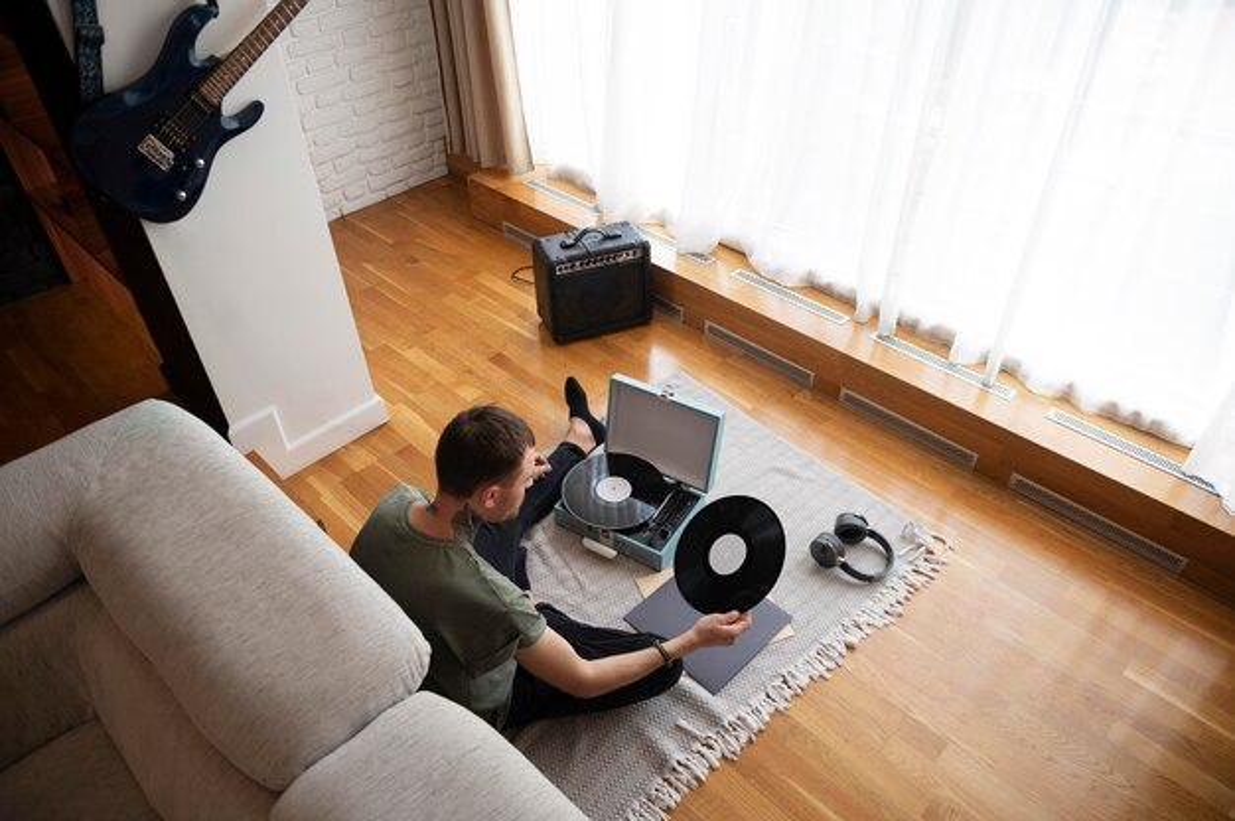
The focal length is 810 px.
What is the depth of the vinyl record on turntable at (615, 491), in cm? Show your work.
Edge pixels: (561, 491), (669, 491)
Actual span ≈ 28.0 cm
Span in pixels = 669 - 561 = 108 px
Depth = focal length * actual span / span in pixels = 810 * 28.0 / 108 = 210.0 cm
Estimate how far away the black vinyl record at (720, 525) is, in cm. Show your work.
Edge pixels: (729, 495), (729, 612)
Actual span ≈ 24.3 cm
Span in pixels = 612 - 495 = 117 px
Depth = focal length * actual span / span in pixels = 810 * 24.3 / 117 = 168.2 cm
